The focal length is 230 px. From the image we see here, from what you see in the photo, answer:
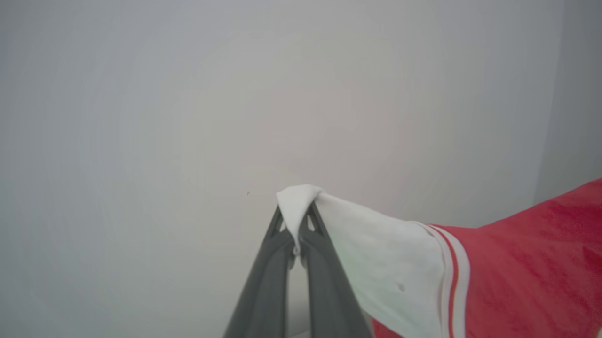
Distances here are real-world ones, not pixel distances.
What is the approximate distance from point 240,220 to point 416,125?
408mm

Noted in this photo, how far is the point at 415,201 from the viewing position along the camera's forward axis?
52.9 centimetres

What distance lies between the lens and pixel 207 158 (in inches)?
17.05

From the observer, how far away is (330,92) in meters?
0.422

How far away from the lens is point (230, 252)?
0.502 metres

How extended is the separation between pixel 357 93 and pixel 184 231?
437mm

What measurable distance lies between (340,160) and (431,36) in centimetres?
28.5

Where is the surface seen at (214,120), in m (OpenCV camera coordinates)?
(-0.150, -0.072, 0.411)

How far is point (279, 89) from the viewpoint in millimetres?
409

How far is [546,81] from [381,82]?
366 mm

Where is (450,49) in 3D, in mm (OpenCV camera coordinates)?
(286, -212, 428)

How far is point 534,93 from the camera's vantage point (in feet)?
1.510

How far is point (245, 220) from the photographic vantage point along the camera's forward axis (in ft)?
1.595

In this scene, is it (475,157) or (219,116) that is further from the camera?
(475,157)

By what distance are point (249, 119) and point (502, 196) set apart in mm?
638

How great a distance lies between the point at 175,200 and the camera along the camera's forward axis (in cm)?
45.1

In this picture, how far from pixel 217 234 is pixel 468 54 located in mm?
613

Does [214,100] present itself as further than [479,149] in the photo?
No

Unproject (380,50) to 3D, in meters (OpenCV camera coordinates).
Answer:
(0.148, -0.202, 0.417)

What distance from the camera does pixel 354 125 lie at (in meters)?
0.446
